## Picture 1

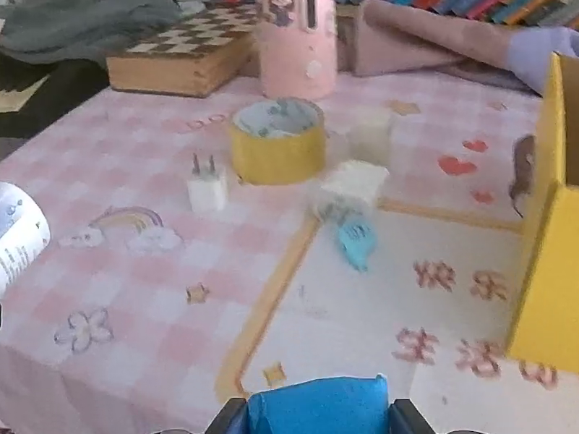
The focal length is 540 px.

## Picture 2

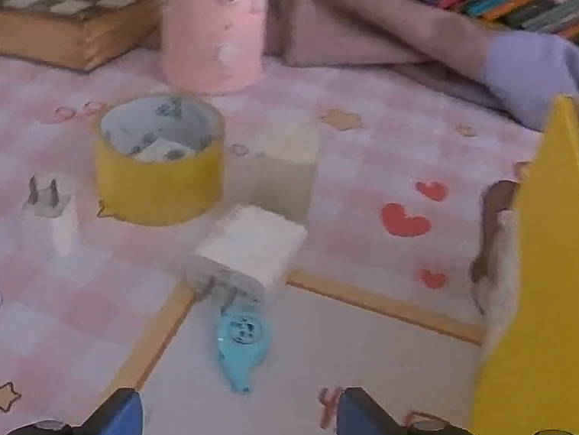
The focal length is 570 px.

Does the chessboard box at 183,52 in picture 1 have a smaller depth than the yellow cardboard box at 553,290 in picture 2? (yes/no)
No
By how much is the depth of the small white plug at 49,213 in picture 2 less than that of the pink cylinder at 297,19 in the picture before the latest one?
20.8 cm
